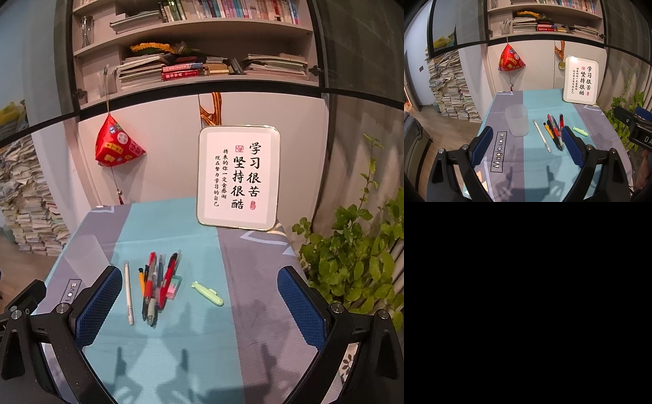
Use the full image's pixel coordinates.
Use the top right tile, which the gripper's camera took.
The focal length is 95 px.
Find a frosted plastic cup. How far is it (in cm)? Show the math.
Pixel: (516, 120)
Edge pixels: (506, 121), (528, 119)
Span in pixels = √((528 − 506)² + (121 − 119)²) = 22 px
Actual span ≈ 6.7 cm
Distance from the camera = focal length × actual span / span in pixels = 95 × 6.7 / 22 = 28.9 cm
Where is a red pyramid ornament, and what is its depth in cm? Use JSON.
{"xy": [511, 60], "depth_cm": 55.7}
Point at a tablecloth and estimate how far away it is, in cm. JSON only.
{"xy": [535, 163], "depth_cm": 23.8}
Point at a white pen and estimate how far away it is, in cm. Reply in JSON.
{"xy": [542, 136], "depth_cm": 31.5}
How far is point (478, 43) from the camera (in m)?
0.47
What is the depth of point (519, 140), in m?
0.31
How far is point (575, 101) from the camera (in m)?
0.45
